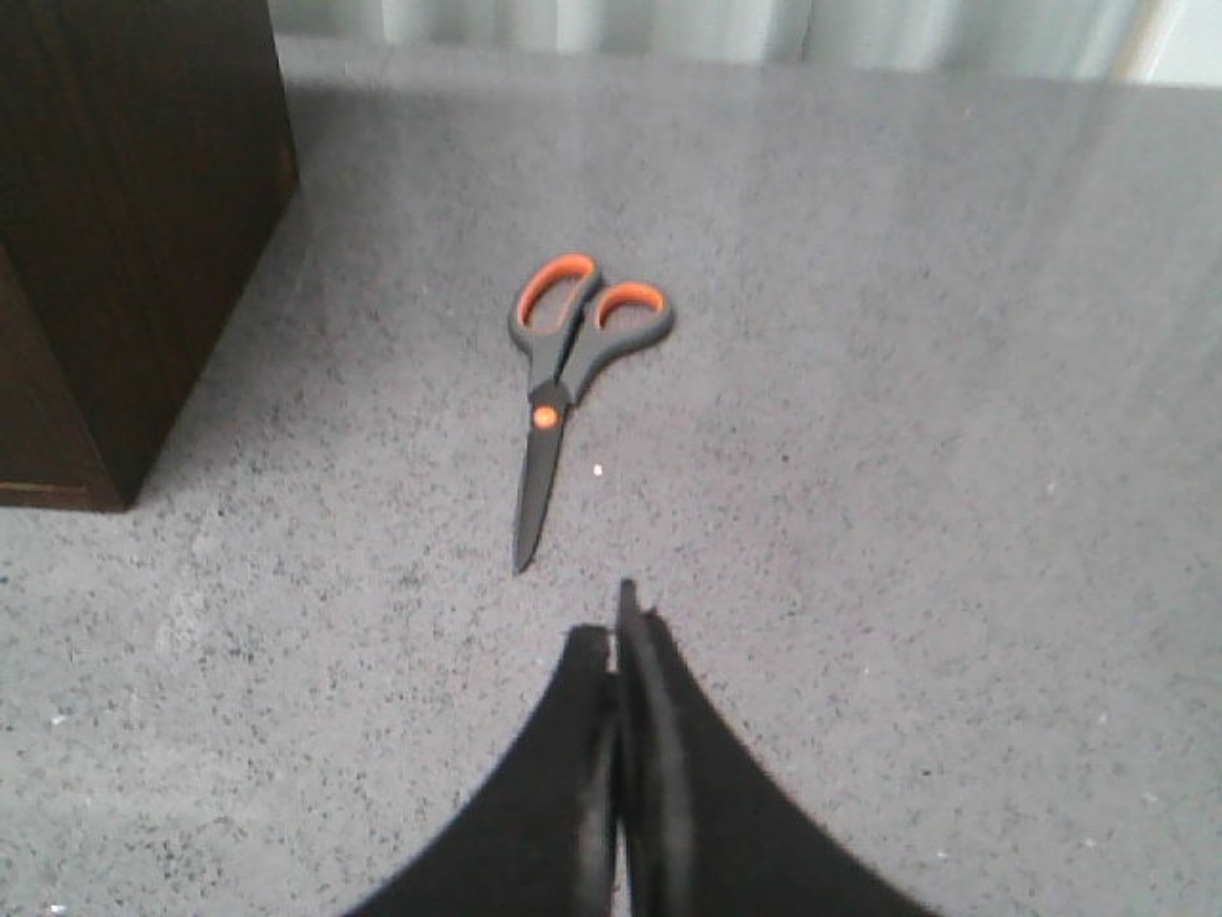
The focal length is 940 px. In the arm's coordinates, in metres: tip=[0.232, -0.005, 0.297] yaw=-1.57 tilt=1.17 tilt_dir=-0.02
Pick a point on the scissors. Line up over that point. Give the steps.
Scissors: pixel (579, 344)
Spot straight below the gripper: below the picture
Error right in the picture ≈ -0.011 m
Error up in the picture ≈ 0.287 m
Picture right, in the arm's axes = (cos(yaw), sin(yaw)) = (cos(-1.57), sin(-1.57)) = (0.001, -1.000)
Picture up, in the arm's axes = (-sin(yaw), cos(yaw)) = (1.000, 0.001)
Move = error right · picture right + error up · picture up = -0.011 · (0.001, -1.000) + 0.287 · (1.000, 0.001) = (0.287, 0.011) m
New position = tip + move = (0.232, -0.005) + (0.287, 0.011) = (0.519, 0.006) m
Distance to move = √(0.287² + 0.011²) = 0.287 m
Lined up before moving (within 0.02 m)? 0.287 ≥ 0.02, so no
